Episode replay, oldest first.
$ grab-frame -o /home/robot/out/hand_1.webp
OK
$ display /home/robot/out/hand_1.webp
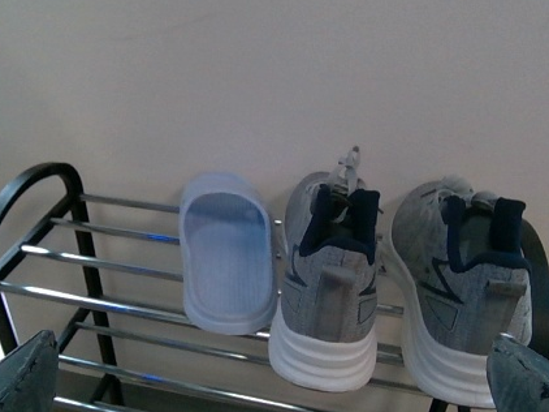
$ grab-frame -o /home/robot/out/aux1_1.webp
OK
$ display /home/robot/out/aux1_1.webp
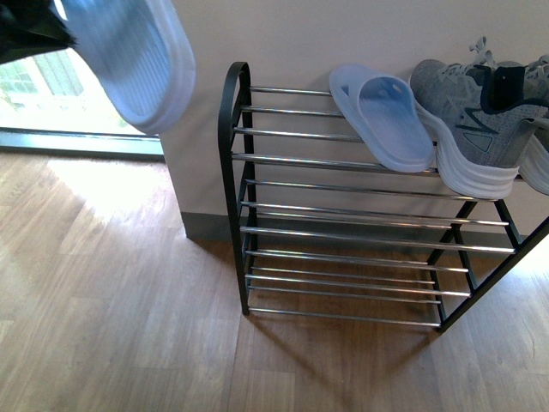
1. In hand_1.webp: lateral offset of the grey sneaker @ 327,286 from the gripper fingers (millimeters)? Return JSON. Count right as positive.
{"right_mm": 60}
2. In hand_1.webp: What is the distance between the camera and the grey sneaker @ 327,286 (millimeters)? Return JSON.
{"value_mm": 369}
